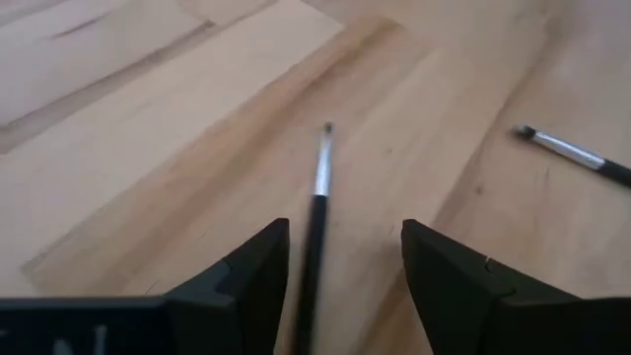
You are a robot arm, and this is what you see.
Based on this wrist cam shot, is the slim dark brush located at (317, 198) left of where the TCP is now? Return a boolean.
true

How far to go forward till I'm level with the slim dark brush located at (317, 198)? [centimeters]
approx. 1.6 cm

